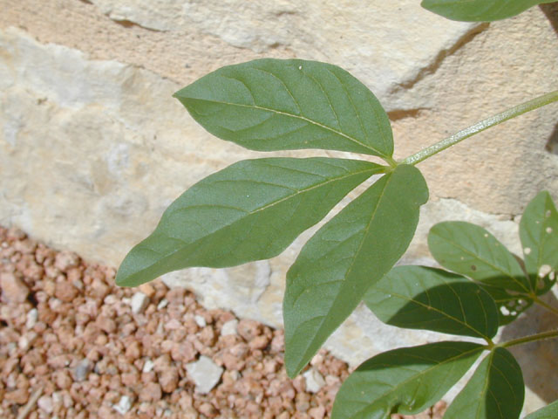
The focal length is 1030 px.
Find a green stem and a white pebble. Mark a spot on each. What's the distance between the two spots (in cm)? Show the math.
Green stem: pixel (530, 339), depth ≈ 32.3 cm
White pebble: pixel (204, 374), depth ≈ 47.0 cm
Offset in the image plane ≈ 11.8 cm
Depth offset = 47.0 − 32.3 = 14.7 cm
Total distance = √(offset in the image plane² + depth offset²) = √(11.8² + 14.7²) = 18.9 cm
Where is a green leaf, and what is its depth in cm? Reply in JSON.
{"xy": [244, 213], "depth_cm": 27.9}
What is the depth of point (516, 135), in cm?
37.1
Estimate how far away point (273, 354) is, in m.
0.479
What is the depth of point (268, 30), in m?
0.382
